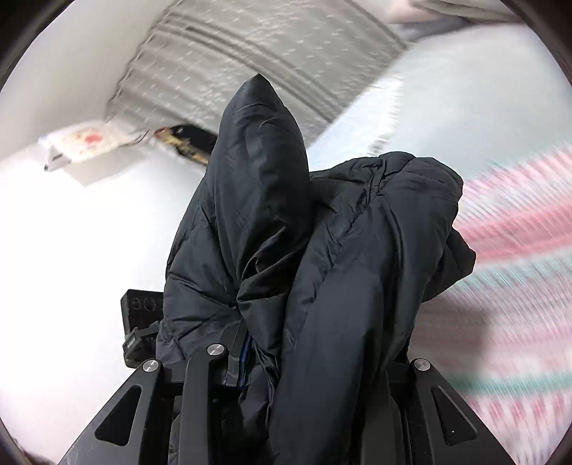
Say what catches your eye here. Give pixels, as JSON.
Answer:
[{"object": "jacket", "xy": [358, 250]}]

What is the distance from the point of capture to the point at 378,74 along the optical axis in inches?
59.96

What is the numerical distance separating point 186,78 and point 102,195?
4.460ft

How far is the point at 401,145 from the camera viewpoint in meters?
0.465

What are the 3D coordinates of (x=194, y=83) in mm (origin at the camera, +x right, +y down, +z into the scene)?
(-882, -1593, 1539)

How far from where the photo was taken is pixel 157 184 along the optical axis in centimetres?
158.9

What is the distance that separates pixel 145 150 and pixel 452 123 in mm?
2401

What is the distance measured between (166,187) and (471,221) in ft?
6.429

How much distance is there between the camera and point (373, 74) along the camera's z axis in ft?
5.030

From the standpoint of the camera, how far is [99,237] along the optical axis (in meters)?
0.981

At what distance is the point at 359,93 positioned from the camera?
5.449ft

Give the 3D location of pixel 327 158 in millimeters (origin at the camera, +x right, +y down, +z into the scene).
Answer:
(169, -374, 846)

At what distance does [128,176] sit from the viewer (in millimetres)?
1402

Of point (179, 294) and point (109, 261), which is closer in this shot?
point (179, 294)

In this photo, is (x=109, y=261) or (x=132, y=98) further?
(x=132, y=98)

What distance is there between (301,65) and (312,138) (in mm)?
759

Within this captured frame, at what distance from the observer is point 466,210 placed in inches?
9.60
